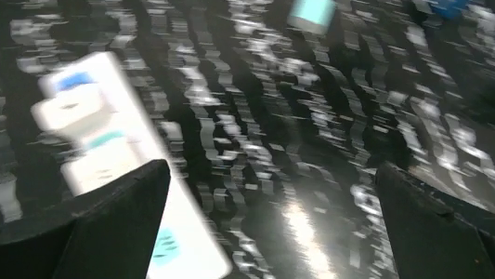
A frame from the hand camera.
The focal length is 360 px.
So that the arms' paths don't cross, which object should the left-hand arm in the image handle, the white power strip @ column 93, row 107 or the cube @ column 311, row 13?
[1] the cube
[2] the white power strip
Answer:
[2] the white power strip
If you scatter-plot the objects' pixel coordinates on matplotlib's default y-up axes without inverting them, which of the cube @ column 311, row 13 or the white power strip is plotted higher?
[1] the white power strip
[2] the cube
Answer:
[1] the white power strip
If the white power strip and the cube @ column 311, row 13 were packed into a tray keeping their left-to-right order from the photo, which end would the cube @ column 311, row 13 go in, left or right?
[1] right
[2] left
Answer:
[1] right
